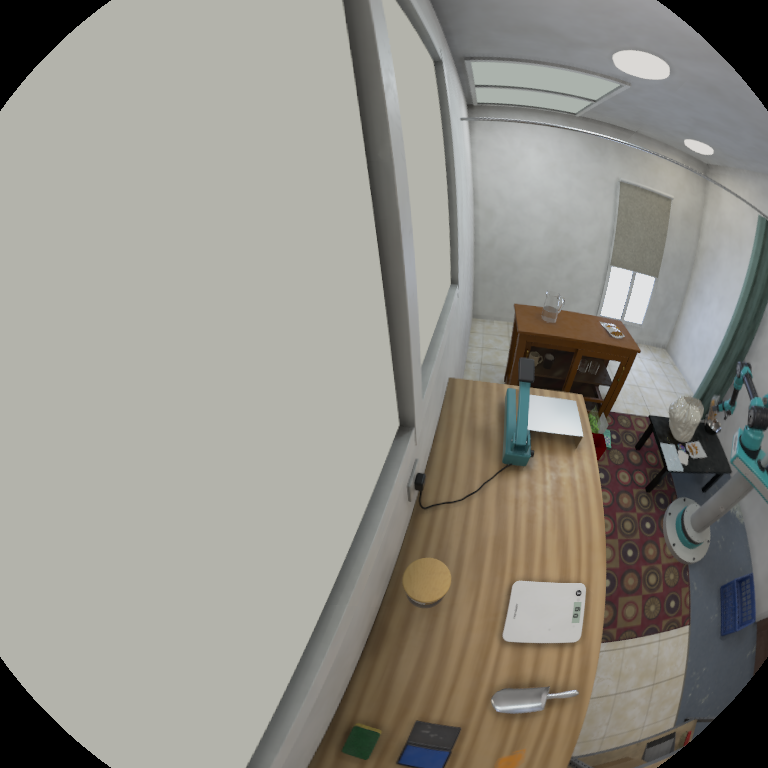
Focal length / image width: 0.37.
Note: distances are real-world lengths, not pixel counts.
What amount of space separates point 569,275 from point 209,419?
3.574 m

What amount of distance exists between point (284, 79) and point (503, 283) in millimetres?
3408

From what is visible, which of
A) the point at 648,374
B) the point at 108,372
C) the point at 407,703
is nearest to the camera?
the point at 108,372

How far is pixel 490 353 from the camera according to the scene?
2824mm

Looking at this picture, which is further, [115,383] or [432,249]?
[432,249]

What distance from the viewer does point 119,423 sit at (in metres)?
0.070

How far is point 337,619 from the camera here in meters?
0.235

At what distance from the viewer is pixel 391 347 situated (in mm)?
357

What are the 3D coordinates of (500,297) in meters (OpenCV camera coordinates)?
(1.408, -1.046, 3.129)

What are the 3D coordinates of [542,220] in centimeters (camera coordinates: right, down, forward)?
(169.6, -175.0, 235.8)

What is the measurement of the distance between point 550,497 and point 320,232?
0.911m

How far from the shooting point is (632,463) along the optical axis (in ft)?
5.106

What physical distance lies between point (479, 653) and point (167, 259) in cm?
83.7

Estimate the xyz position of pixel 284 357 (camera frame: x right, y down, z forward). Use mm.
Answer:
(-60, -16, 164)

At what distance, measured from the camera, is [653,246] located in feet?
6.169

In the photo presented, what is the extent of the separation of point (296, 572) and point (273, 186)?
0.277m

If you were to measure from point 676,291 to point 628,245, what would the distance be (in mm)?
1005

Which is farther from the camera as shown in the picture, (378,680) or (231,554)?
(378,680)

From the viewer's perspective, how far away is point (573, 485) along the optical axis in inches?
29.06

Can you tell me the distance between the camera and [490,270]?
9.710 ft

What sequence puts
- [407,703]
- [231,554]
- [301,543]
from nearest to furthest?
1. [231,554]
2. [301,543]
3. [407,703]

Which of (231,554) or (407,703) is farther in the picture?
(407,703)

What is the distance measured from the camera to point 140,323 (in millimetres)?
75
